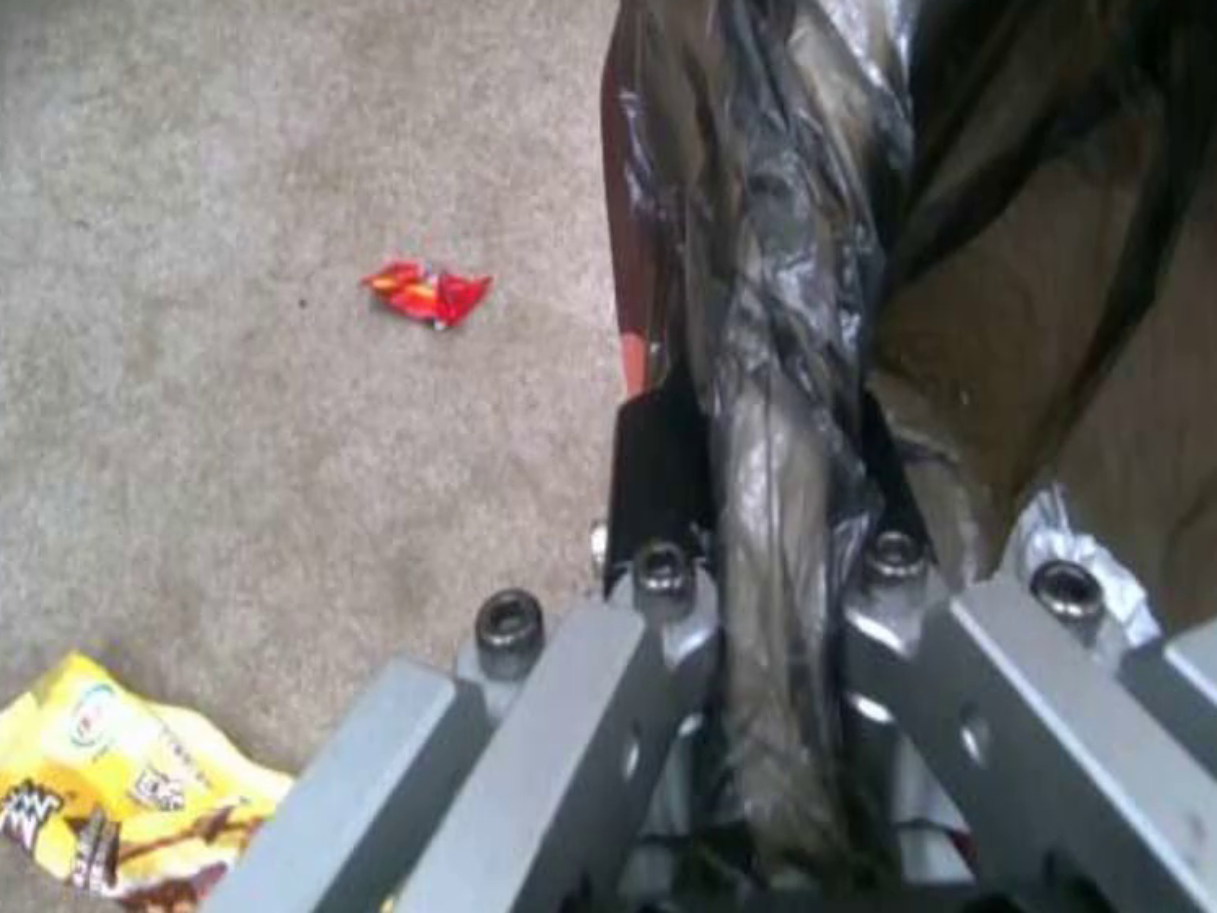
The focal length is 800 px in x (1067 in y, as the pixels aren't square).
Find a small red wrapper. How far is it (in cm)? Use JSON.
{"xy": [427, 291], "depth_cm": 52.0}
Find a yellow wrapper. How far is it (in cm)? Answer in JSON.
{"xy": [113, 791], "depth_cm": 35.6}
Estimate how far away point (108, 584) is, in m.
0.41
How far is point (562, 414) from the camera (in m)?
0.51
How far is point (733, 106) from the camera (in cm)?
12.5
